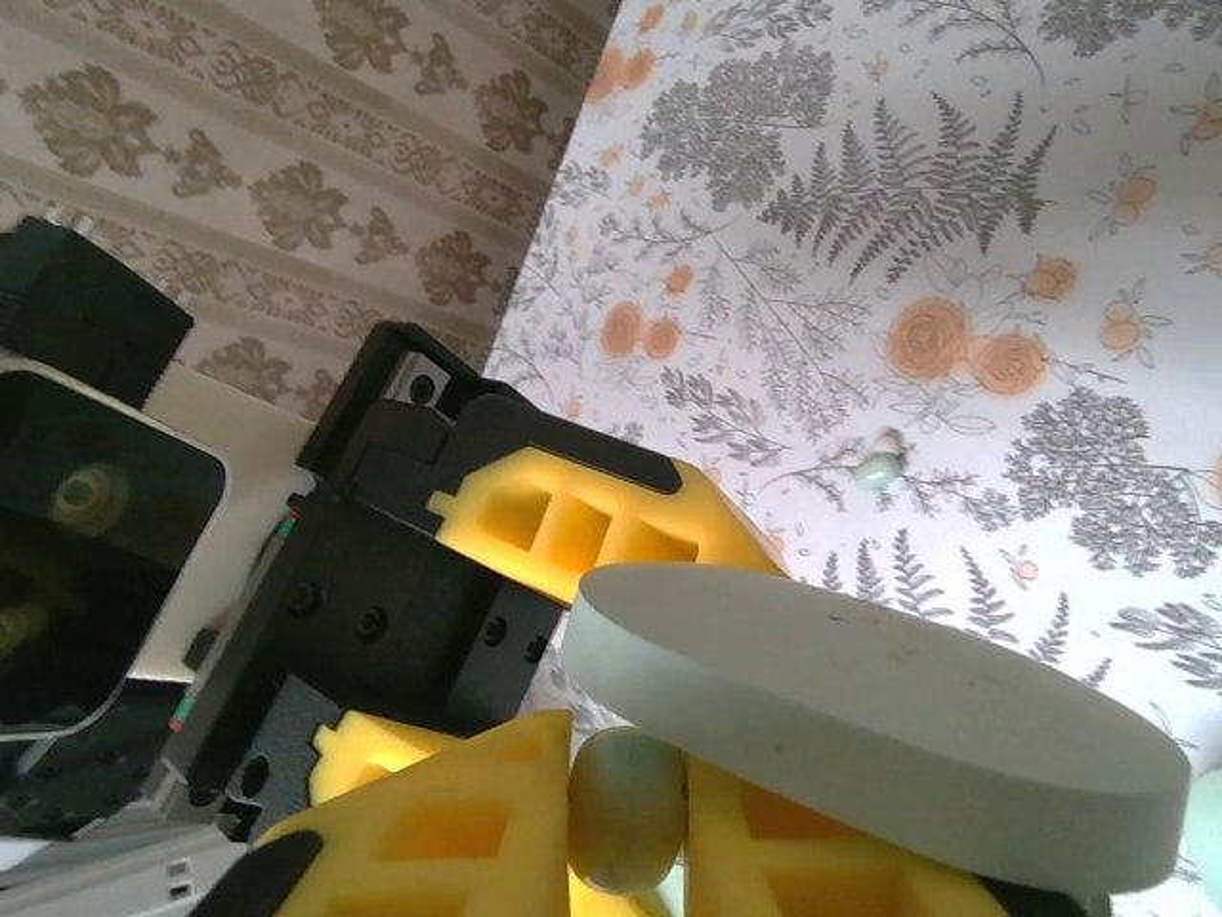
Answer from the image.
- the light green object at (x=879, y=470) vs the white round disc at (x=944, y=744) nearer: white round disc
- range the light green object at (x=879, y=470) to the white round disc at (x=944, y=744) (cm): 31.0
